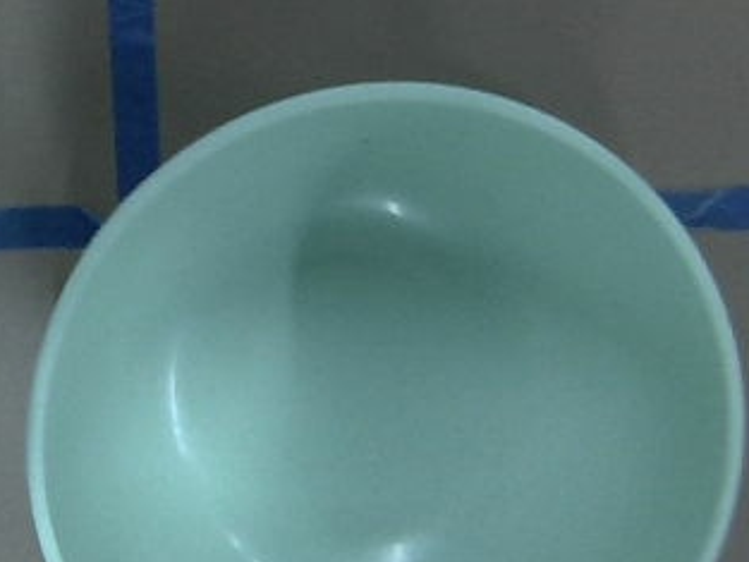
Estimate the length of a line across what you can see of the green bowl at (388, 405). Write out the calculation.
True span ≈ 13.5 cm
Opposite edges: (29, 435), (743, 435)
Span in pixels = 743 − 29 = 714 px
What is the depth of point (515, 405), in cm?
25.4
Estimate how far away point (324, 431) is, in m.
0.256
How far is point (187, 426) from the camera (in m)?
0.249
